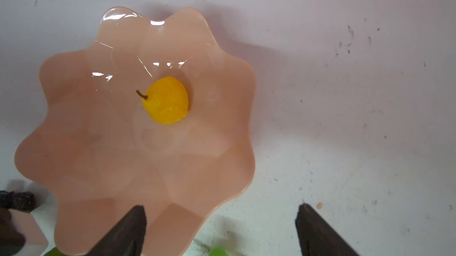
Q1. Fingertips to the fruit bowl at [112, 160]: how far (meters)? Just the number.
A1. 0.200

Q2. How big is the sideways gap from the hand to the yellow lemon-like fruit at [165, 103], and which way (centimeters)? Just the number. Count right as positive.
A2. -6.2

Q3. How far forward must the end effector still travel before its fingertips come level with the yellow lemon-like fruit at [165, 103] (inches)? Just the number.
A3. 5.4

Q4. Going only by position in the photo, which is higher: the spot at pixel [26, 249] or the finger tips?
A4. the finger tips

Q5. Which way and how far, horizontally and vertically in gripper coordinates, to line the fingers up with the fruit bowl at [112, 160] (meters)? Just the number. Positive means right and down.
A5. -0.132, 0.081

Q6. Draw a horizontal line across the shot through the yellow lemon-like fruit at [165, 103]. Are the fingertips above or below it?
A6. below

